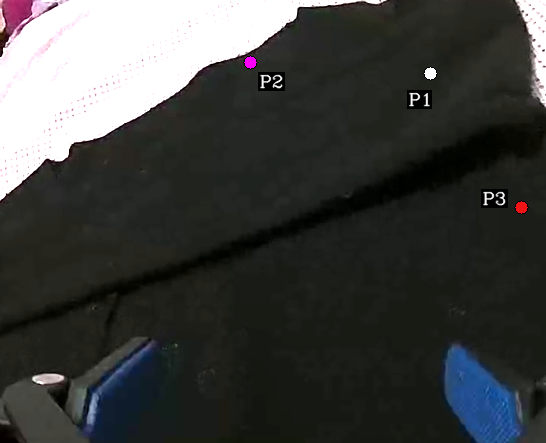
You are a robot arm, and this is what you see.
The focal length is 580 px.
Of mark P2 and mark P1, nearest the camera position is mark P1.
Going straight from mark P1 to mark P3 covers 11.0 cm.
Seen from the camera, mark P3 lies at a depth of 19.8 cm.
